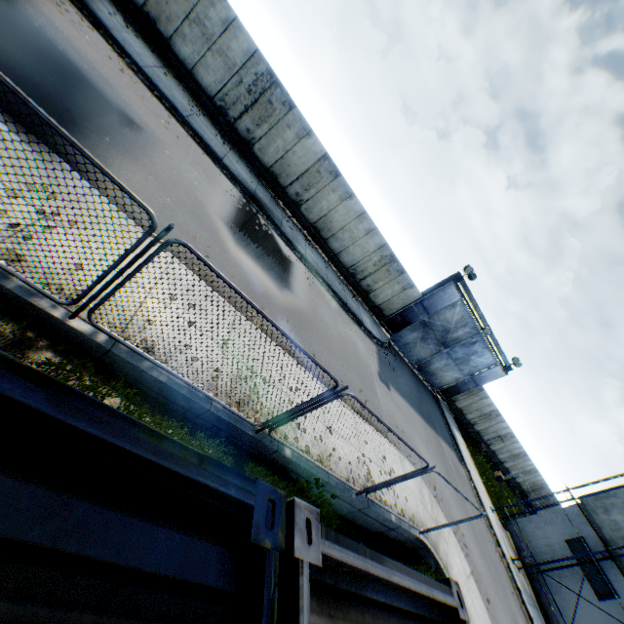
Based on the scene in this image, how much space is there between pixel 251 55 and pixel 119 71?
18.9 feet

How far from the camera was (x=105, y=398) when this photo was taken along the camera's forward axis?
4.26 m

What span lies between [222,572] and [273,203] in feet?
51.9

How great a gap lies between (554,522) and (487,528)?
661cm

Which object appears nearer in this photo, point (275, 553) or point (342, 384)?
point (275, 553)

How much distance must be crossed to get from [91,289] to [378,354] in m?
16.0

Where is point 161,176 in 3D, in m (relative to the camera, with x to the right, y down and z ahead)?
(-4.19, -3.75, 8.67)

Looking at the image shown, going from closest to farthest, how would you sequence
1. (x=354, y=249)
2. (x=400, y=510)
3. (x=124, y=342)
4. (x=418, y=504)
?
(x=124, y=342) < (x=400, y=510) < (x=418, y=504) < (x=354, y=249)

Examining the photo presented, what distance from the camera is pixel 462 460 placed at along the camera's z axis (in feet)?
72.4

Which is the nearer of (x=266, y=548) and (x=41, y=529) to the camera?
(x=41, y=529)

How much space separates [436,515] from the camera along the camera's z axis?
39.7 ft

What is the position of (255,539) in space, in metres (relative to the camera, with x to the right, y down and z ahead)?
(-0.27, 1.09, 1.49)

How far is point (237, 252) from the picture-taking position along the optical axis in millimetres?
10125

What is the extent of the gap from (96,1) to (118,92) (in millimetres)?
4675

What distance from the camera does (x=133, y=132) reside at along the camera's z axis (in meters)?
8.66

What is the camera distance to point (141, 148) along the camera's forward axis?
28.2ft

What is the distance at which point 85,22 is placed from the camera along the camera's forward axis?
9.62 meters

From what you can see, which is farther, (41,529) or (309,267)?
(309,267)

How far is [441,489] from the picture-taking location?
48.8ft

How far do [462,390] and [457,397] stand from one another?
143 centimetres

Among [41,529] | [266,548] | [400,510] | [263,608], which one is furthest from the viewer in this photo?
[400,510]

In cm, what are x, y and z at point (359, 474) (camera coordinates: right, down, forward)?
(131, 451, 867)

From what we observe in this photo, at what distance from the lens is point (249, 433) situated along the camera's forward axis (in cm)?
611
